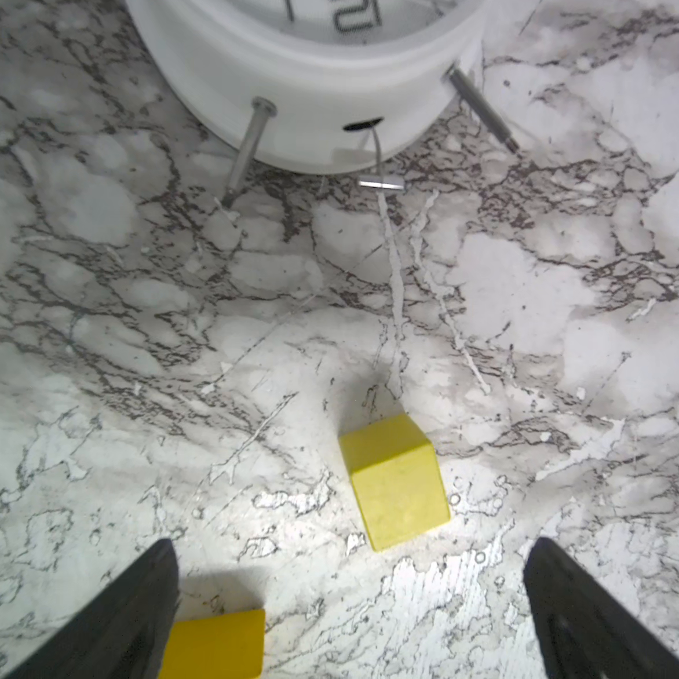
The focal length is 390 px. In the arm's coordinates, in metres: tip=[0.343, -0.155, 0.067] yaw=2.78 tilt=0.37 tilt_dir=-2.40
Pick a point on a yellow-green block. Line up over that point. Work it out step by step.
Yellow-green block: at (389, 451)
Spot straight below the gripper: (317, 454)
Offset right in the image ≈ 0.022 m
Offset up in the image ≈ 0.010 m
Image right, in the arm's axes = (cos(yaw), sin(yaw)) = (cos(2.78), sin(2.78)) = (-0.935, 0.354)
Image up, in the arm's axes = (-sin(yaw), cos(yaw)) = (-0.354, -0.935)
Move = offset right × image right + offset up × image up = 0.022 × (-0.935, 0.354) + 0.010 × (-0.354, -0.935) = (-0.024, -0.002) m
Goal = tip + move = (0.343, -0.155) + (-0.024, -0.002) = (0.319, -0.157) m
Length of the move = √((-0.024)² + (-0.002)²) = 0.024 m
Already lined up (within 0.02 m)? 0.024 ≥ 0.02, so no
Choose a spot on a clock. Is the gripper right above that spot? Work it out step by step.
Clock: at (307, 69)
Spot straight below the gripper: (317, 454)
Offset right in the image ≈ -0.007 m
Offset up in the image ≈ 0.108 m
Image right, in the arm's axes = (cos(yaw), sin(yaw)) = (cos(2.78), sin(2.78)) = (-0.935, 0.354)
Image up, in the arm's axes = (-sin(yaw), cos(yaw)) = (-0.354, -0.935)
Move = offset right × image right + offset up × image up = -0.007 × (-0.935, 0.354) + 0.108 × (-0.354, -0.935) = (-0.032, -0.103) m
Goal = tip + move = (0.343, -0.155) + (-0.032, -0.103) = (0.311, -0.258) m
Length of the move = √((-0.032)² + (-0.103)²) = 0.108 m
Lined up (within 0.02 m)? 0.108 ≥ 0.02, so no
